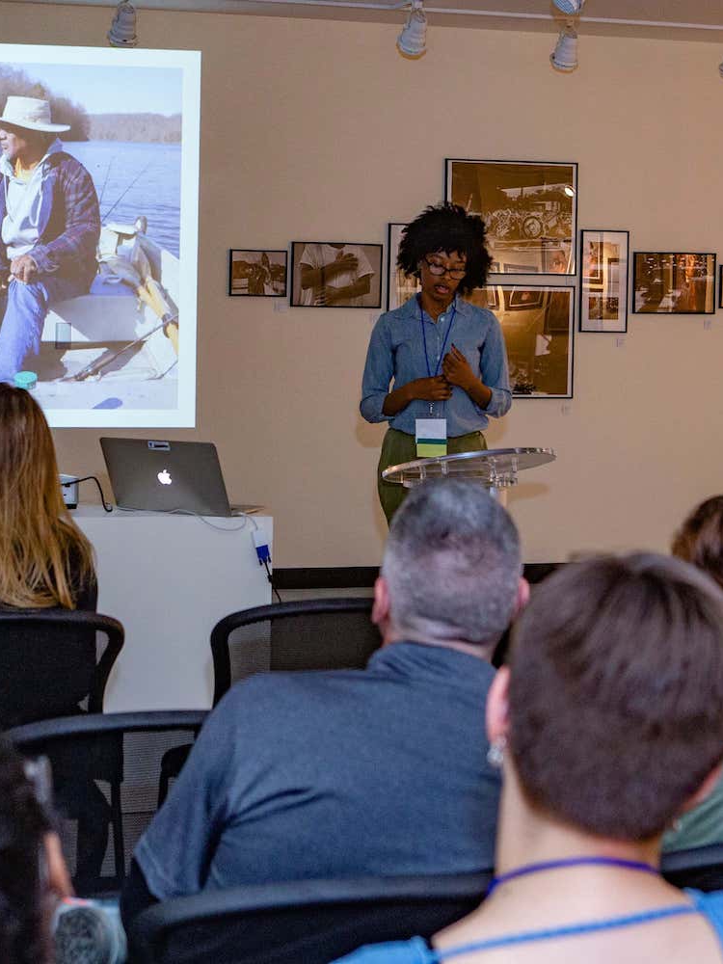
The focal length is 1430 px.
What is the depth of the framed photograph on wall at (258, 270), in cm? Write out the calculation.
Endpoints: (228, 273), (288, 273)
Physical size ≈ 31.3 cm
Apparent size = 288 - 228 = 60 px
Depth = focal length * physical size / apparent size = 1430 * 31.3 / 60 = 746.0 cm
